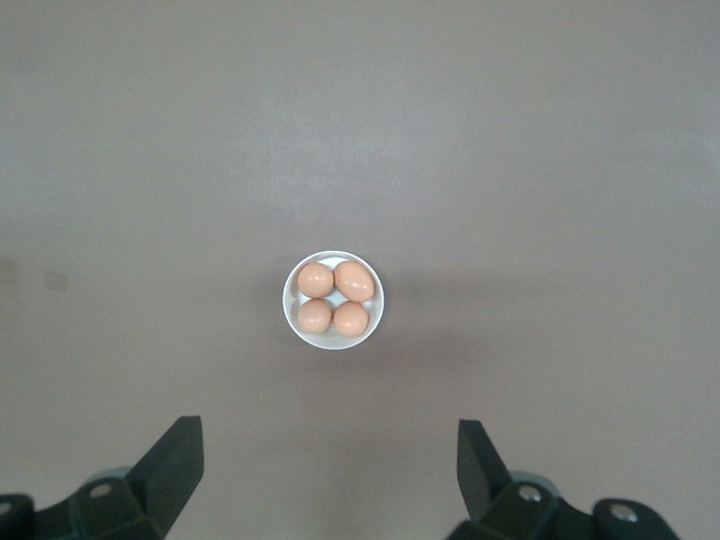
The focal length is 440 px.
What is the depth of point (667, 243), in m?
0.548
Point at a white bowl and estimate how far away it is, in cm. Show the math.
Pixel: (329, 340)
Endpoints: (282, 300), (383, 300)
Span in the image = 383 - 282 = 101 px
Physical span ≈ 12.0 cm
Distance = focal length × physical span / span in the image = 440 × 12.0 / 101 = 52.3 cm
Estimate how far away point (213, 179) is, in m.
0.537
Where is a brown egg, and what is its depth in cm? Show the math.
Pixel: (353, 281)
Endpoints: (338, 265), (370, 297)
Span in the image = √((370 - 338)² + (297 - 265)²) = 45 px
Physical span ≈ 5.4 cm
Distance = focal length × physical span / span in the image = 440 × 5.4 / 45 = 52.8 cm
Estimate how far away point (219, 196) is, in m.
0.540
